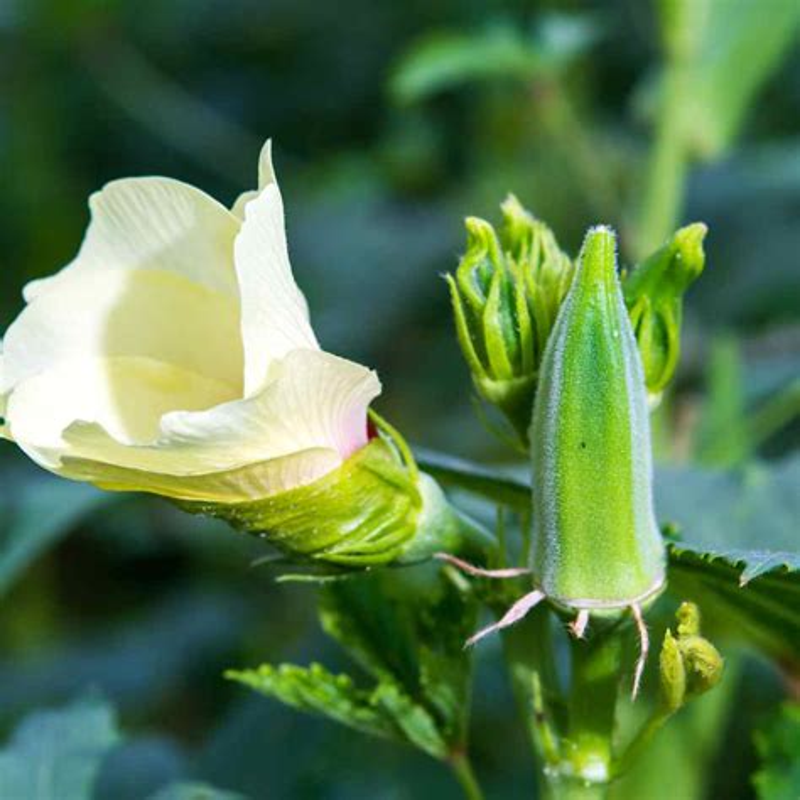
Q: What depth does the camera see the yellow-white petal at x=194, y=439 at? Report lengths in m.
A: 0.334 m.
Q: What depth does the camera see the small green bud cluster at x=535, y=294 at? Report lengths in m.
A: 0.372 m.
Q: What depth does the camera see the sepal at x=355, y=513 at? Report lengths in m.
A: 0.364 m.
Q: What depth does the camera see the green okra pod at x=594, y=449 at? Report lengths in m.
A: 0.347 m.
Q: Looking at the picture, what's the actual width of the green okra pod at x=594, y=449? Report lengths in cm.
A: 1.8 cm.
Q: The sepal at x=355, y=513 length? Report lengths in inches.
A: 1.9 in.
